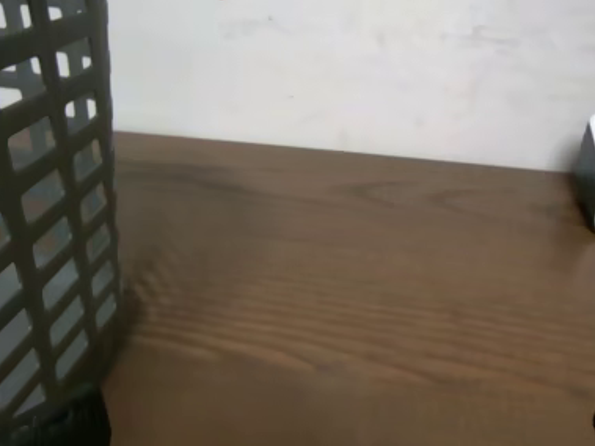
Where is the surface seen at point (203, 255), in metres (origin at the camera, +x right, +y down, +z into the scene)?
(-0.077, 0.027, 0.434)

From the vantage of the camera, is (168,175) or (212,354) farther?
(168,175)

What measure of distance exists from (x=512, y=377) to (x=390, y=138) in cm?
35.9

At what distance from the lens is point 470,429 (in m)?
0.28

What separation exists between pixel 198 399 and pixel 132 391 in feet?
0.13

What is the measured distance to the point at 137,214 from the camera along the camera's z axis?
0.49m

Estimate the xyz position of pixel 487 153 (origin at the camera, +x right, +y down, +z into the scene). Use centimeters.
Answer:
(22.8, -8.4, 59.4)

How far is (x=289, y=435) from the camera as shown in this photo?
0.28 meters

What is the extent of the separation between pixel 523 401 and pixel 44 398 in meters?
0.26

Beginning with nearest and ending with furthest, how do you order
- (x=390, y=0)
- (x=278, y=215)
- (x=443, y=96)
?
1. (x=278, y=215)
2. (x=390, y=0)
3. (x=443, y=96)

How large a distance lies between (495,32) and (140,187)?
40.7cm

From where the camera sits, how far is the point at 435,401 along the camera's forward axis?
0.30 meters

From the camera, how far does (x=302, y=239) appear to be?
0.45m

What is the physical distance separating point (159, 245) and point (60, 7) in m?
0.25

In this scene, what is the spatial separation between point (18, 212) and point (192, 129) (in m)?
0.47

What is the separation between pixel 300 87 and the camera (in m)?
0.60

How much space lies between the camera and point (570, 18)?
1.664 ft

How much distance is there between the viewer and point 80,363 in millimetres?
278

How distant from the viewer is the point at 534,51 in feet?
1.74

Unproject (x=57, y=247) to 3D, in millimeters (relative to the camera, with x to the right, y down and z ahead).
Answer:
(-107, 11, 240)

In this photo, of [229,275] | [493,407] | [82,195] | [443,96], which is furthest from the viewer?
[443,96]

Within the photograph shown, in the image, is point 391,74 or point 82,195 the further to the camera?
point 391,74

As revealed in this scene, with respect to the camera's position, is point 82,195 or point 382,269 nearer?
point 82,195
